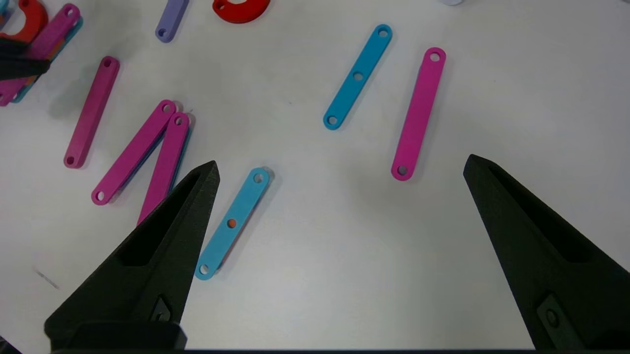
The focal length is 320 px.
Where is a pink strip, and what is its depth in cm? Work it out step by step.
Pixel: (97, 99)
Opposite edges: (71, 167), (112, 57)
Size in the image = sqrt((112 - 71)^2 + (167 - 57)^2) = 117 px
Physical size ≈ 12.8 cm
Distance from the camera = focal length * physical size / size in the image = 320 * 12.8 / 117 = 35.0 cm
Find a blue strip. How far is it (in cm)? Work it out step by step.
Pixel: (379, 40)
Opposite edges: (328, 128), (388, 25)
Size in the image = sqrt((388 - 328)^2 + (128 - 25)^2) = 119 px
Physical size ≈ 12.1 cm
Distance from the camera = focal length * physical size / size in the image = 320 * 12.1 / 119 = 32.5 cm
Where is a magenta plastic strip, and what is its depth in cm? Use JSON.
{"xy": [53, 33], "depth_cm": 34.9}
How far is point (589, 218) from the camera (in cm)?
28.3
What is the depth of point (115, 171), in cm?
32.7
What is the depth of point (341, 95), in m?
0.314
